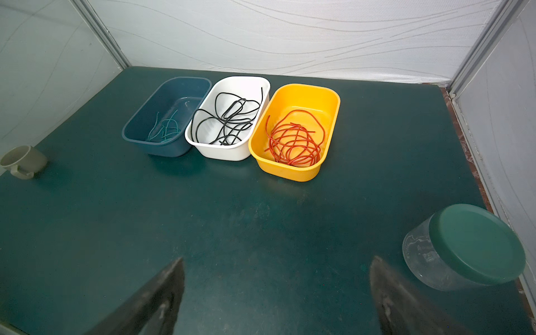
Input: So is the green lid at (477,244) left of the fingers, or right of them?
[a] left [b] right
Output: b
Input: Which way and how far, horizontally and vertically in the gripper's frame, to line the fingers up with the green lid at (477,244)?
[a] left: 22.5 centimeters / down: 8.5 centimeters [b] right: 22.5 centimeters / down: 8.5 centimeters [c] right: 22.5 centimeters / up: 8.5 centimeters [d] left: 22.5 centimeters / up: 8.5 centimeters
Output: b
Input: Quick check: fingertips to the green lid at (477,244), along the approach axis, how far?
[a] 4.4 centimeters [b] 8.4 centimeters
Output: b
